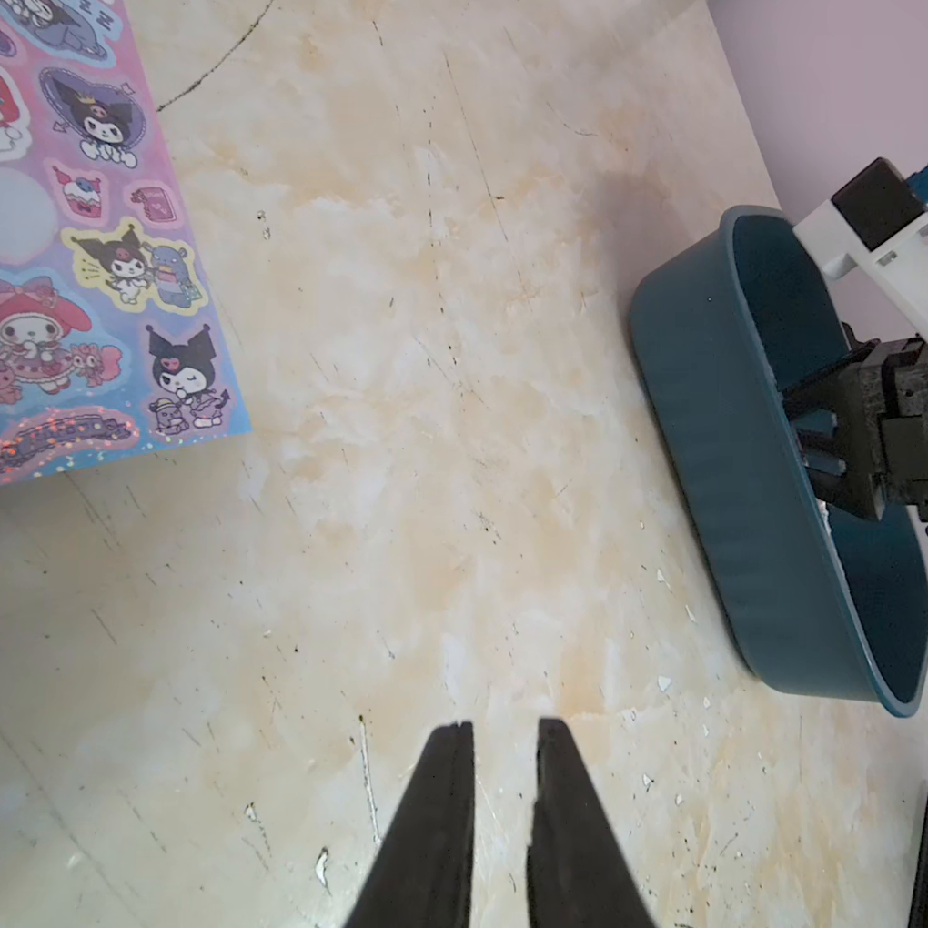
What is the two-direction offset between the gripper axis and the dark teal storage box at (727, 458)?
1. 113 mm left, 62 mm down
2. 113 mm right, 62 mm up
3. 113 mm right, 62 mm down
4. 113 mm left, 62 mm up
3.
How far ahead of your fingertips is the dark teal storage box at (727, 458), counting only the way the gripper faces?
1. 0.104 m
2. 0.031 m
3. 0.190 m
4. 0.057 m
3.
